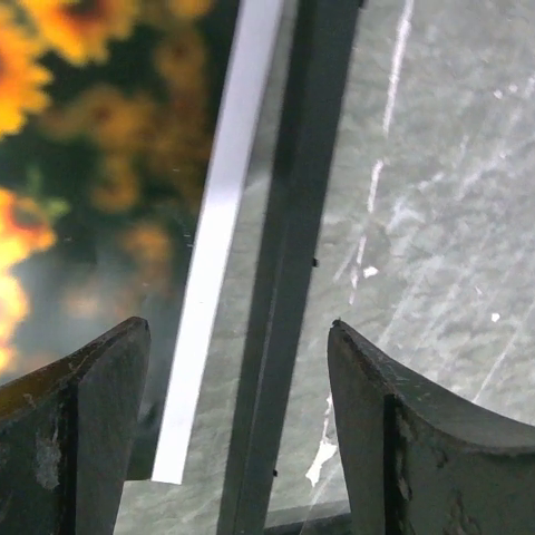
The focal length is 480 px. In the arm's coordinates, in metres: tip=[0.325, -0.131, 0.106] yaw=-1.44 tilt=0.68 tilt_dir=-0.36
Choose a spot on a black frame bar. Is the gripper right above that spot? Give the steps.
Black frame bar: at (324, 30)
Going straight down, the gripper lands at: (175, 252)
Gap right in the picture ≈ 0.066 m
Gap up in the picture ≈ 0.100 m
Picture right, in the arm's axes = (cos(yaw), sin(yaw)) = (cos(-1.44), sin(-1.44)) = (0.130, -0.991)
Picture up, in the arm's axes = (-sin(yaw), cos(yaw)) = (0.991, 0.130)
Move = gap right * picture right + gap up * picture up = 0.066 * (0.130, -0.991) + 0.100 * (0.991, 0.130) = (0.108, -0.052) m
Target = tip + move = (0.325, -0.131) + (0.108, -0.052) = (0.433, -0.183) m
Distance to move = sqrt(0.108^2 + (-0.052)^2) = 0.120 m
Lined up (within 0.02 m)? 0.120 >= 0.02, so no
